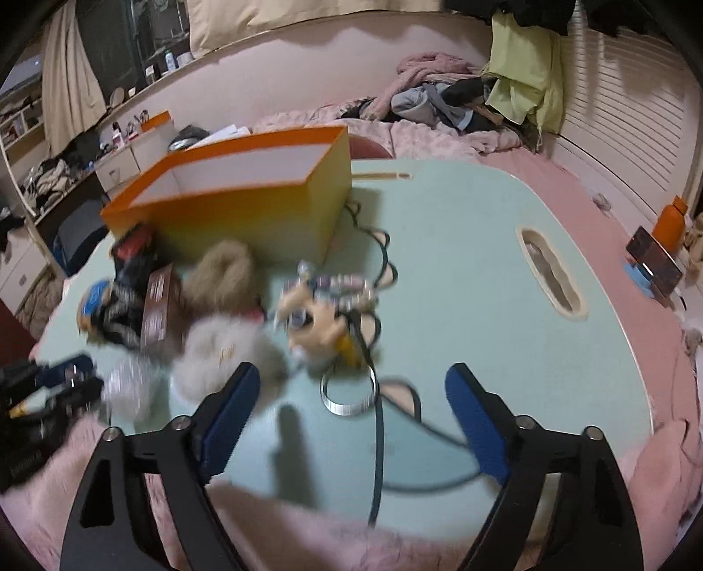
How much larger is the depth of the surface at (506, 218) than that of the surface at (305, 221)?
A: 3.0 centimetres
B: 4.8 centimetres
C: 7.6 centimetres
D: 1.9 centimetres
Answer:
B
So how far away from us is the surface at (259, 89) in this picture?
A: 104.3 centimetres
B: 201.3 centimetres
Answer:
A
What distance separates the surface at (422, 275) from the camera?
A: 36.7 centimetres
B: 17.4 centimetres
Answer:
B
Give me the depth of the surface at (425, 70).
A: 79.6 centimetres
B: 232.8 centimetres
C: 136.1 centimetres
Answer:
A
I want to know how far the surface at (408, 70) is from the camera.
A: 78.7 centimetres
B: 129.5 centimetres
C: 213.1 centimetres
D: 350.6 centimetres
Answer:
A
